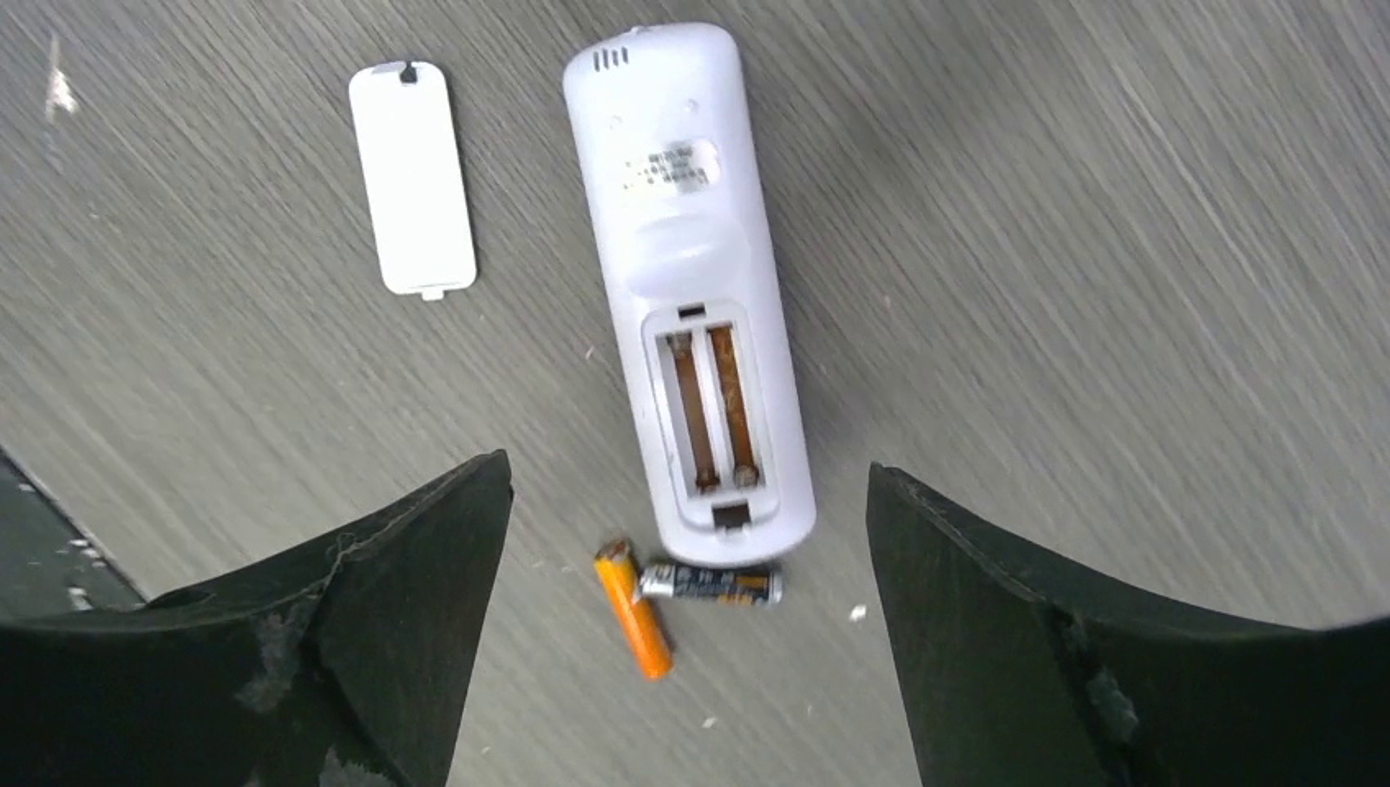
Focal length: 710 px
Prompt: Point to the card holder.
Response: I don't see the card holder anywhere in the frame.

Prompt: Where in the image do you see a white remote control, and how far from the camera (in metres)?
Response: (689, 279), 0.179 metres

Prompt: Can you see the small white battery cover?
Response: yes

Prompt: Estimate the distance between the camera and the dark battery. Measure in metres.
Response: approximately 0.211 metres

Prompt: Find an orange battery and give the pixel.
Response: (633, 610)

